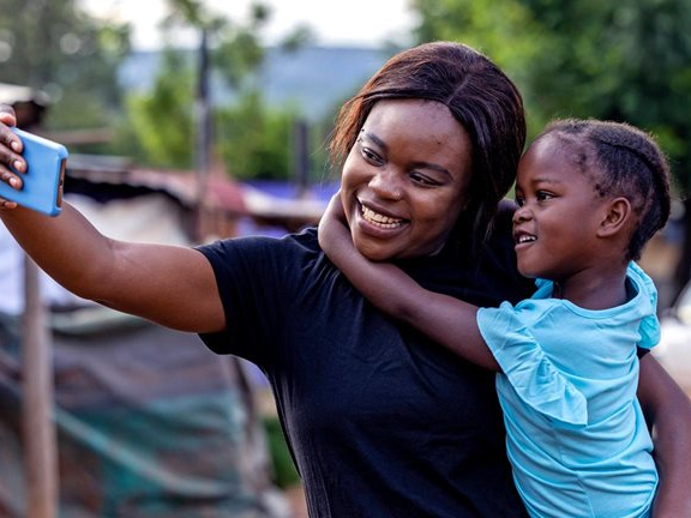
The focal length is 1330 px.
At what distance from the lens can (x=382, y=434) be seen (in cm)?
224

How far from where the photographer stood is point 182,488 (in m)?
7.78

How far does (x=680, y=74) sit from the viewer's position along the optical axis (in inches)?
695

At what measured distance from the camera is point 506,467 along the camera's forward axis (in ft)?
7.72

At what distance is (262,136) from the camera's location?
3226cm

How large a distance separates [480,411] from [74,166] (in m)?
7.76

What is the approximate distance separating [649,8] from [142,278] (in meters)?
14.6

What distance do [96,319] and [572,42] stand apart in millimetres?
11982

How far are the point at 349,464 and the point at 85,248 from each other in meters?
0.58

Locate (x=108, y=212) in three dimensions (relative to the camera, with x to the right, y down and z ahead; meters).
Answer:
(-1.81, -0.35, 10.11)

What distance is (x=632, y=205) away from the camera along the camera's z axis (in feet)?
7.89

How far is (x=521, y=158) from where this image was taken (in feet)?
8.12

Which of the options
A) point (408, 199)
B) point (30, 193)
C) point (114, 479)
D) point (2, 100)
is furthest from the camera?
point (114, 479)

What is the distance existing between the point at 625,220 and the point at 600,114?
16.3m

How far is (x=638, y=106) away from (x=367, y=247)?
1595 cm

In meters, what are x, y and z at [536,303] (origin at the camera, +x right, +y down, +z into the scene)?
(0.34, 0.08, 2.35)

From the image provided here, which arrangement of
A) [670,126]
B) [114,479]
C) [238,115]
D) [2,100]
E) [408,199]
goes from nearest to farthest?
[408,199] → [2,100] → [114,479] → [670,126] → [238,115]

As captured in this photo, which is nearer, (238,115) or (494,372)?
(494,372)

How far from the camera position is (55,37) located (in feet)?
122

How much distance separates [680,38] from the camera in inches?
634

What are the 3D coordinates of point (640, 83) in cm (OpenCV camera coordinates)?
(388, -232, 1754)

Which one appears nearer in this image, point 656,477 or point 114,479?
point 656,477

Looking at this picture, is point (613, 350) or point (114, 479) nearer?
point (613, 350)
